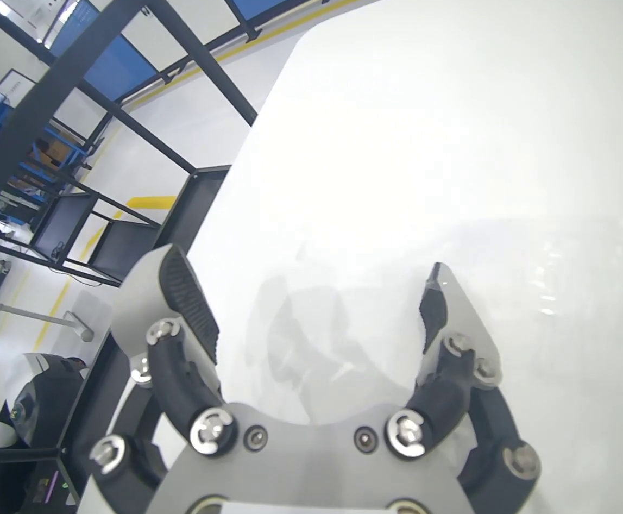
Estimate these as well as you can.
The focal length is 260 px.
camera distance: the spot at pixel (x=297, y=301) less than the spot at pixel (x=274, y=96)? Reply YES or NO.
YES
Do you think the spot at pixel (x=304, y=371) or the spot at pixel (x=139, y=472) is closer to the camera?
the spot at pixel (x=139, y=472)
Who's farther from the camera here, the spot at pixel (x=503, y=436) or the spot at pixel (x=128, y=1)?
the spot at pixel (x=128, y=1)
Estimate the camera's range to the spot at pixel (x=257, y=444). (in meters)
0.060 metres
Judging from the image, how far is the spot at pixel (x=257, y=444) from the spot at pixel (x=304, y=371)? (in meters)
0.083 metres
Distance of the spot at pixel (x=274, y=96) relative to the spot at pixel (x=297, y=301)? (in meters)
0.233 metres
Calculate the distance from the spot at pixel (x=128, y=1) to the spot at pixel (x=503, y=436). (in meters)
0.490 metres
